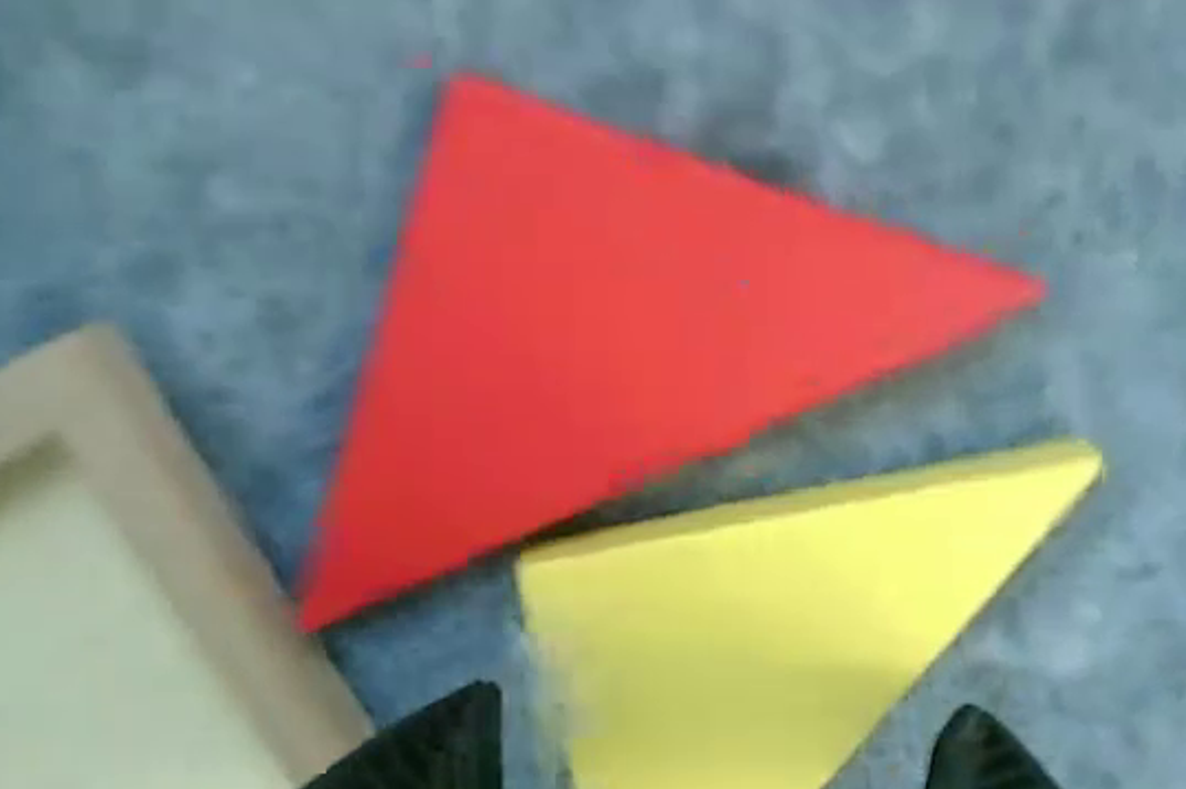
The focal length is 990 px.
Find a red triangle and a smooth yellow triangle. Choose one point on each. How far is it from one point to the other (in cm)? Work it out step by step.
Red triangle: pixel (609, 305), depth ≈ 11.0 cm
Smooth yellow triangle: pixel (730, 646), depth ≈ 12.1 cm
Offset across the image ≈ 4.2 cm
Depth offset = 12.1 − 11.0 = 1.1 cm
Total distance = √(offset across the image² + depth offset²) = √(4.2² + 1.1²) = 4.3 cm
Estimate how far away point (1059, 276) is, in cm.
11.3
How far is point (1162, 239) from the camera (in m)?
0.11
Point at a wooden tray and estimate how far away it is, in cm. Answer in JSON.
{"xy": [80, 690], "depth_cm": 13.9}
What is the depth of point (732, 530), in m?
0.12
